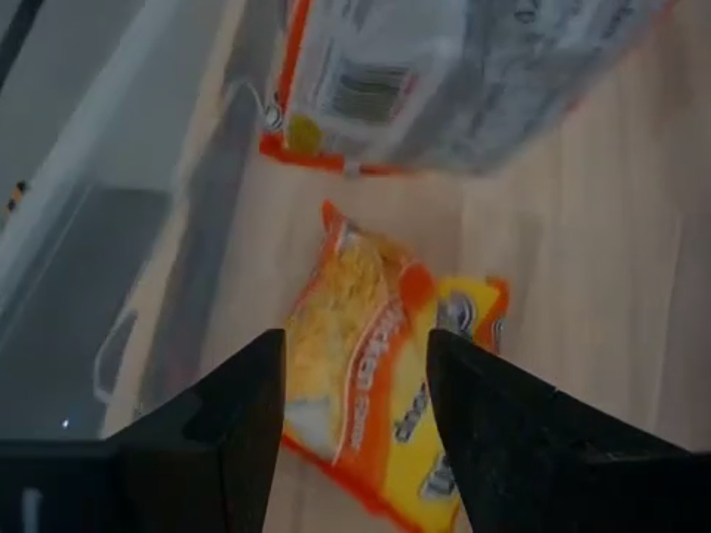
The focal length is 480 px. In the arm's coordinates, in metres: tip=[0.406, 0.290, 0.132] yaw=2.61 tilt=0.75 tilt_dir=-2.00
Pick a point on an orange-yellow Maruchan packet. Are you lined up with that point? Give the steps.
Orange-yellow Maruchan packet: pixel (372, 304)
Going straight down, the gripper lands at: (370, 400)
Offset right in the picture ~ 0.002 m
Offset up in the picture ~ 0.037 m
Picture right, in the arm's axes = (cos(yaw), sin(yaw)) = (cos(2.61), sin(2.61)) = (-0.862, 0.507)
Picture up, in the arm's axes = (-sin(yaw), cos(yaw)) = (-0.507, -0.862)
Move = offset right * picture right + offset up * picture up = 0.002 * (-0.862, 0.507) + 0.037 * (-0.507, -0.862) = (-0.020, -0.031) m
Goal = tip + move = (0.406, 0.290) + (-0.020, -0.031) = (0.386, 0.259) m
Length of the move = sqrt((-0.020)**2 + (-0.031)**2) = 0.037 m
Lined up (within 0.02 m)? 0.037 >= 0.02, so no
